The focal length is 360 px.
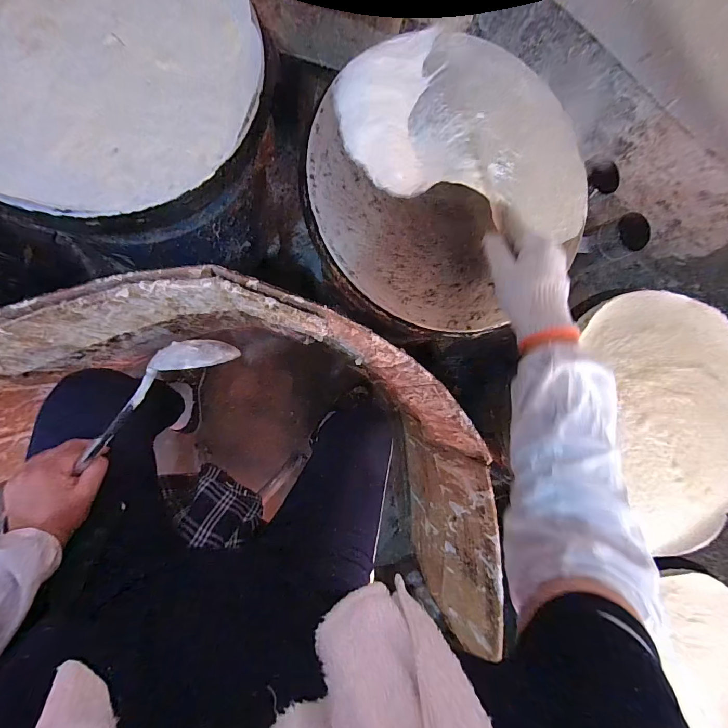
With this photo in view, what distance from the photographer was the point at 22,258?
2.033 ft

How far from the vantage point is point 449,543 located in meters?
0.75

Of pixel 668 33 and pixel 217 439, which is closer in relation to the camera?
pixel 668 33

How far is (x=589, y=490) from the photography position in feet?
1.08

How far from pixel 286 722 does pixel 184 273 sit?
19.18 inches

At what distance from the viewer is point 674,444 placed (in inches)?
20.94

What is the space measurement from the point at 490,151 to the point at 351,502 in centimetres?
53.7

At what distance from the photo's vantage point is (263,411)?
43.11 inches

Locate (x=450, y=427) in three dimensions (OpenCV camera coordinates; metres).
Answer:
(0.151, 0.111, 0.629)

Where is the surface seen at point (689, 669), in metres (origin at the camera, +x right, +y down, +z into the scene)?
(0.518, 0.486, 0.573)

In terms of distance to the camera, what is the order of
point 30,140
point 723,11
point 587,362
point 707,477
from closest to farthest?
1. point 587,362
2. point 30,140
3. point 707,477
4. point 723,11

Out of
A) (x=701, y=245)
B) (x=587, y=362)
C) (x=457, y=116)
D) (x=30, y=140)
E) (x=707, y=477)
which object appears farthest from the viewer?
(x=701, y=245)

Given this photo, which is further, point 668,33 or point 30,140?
point 668,33

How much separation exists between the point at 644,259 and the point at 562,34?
25.80 inches

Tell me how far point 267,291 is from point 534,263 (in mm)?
347

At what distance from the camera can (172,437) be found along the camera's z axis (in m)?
1.02

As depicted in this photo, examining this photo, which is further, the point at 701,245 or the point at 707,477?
the point at 701,245

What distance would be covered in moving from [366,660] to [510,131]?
0.59 m

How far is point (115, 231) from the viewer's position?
0.47 meters

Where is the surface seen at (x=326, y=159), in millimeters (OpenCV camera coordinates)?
(-47, -252, 445)

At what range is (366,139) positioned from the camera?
0.44 meters

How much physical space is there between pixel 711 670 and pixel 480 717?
2.304ft

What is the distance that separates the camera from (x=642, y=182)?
92.5 cm
